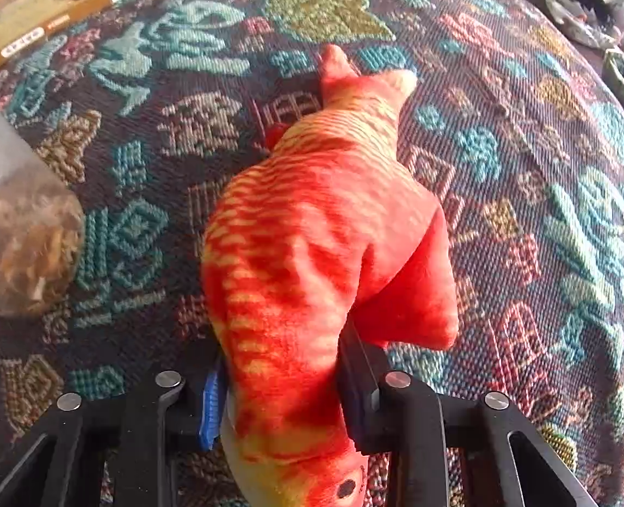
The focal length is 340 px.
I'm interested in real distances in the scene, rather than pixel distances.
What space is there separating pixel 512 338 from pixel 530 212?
73mm

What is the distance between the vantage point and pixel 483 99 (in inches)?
7.51

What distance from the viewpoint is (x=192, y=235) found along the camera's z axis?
144 millimetres

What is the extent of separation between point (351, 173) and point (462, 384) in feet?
0.342

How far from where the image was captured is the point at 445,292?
109 mm

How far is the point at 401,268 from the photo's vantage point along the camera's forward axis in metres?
0.105

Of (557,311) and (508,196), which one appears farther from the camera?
(508,196)

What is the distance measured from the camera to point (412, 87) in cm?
17.9

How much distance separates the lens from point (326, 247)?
0.091m

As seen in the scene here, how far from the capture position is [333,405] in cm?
8.8

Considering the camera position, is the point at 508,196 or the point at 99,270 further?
the point at 508,196

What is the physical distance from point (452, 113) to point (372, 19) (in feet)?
0.359

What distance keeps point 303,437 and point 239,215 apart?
0.065 meters

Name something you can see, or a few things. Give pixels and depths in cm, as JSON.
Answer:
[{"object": "cloth", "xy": [555, 173], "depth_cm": 17.4}]

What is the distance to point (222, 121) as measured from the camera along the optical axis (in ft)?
0.550

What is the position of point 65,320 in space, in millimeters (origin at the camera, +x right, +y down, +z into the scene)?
(-114, 34, 125)

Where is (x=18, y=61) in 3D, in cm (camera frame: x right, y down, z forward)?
(-27.9, -18.2, 18.8)

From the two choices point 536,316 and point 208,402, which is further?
point 536,316
